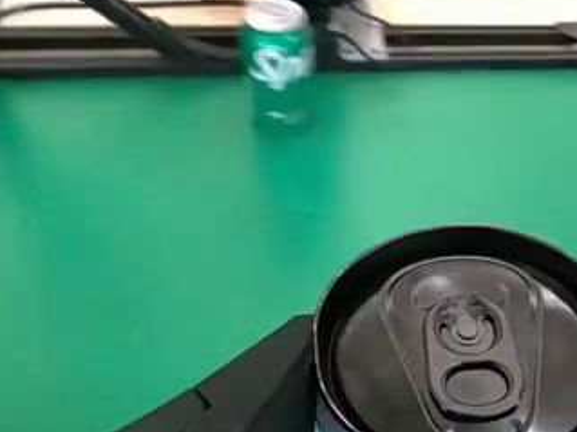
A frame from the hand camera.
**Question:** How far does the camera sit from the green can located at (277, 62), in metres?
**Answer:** 0.556

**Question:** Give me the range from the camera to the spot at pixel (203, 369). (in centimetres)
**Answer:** 46.9

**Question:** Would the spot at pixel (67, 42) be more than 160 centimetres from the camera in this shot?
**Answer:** No.

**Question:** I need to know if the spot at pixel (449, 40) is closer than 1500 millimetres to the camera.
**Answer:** Yes.

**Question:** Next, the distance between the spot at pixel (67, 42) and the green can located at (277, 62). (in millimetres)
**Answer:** 284

